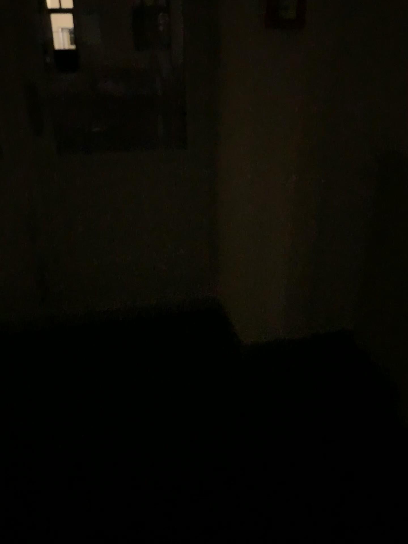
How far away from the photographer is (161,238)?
2.44m

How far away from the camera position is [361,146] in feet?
6.37

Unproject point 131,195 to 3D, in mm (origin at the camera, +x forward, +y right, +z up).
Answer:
(2305, -358, 354)

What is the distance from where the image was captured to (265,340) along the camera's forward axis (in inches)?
90.2

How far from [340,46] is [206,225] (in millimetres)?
1083

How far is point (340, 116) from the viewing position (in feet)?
6.13

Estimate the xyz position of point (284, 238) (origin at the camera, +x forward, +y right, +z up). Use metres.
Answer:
(2.03, 0.36, 0.12)

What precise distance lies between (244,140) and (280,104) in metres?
0.21

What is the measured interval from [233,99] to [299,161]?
370mm

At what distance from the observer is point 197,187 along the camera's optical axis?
7.79 ft

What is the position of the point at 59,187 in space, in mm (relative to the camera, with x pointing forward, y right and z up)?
(2193, -686, 378)

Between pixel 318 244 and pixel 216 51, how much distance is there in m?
1.00

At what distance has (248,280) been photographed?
85.4 inches

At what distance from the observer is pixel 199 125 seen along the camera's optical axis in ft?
7.45

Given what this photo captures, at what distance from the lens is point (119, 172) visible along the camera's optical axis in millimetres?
2240

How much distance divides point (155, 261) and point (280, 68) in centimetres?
119

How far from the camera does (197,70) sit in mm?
2152
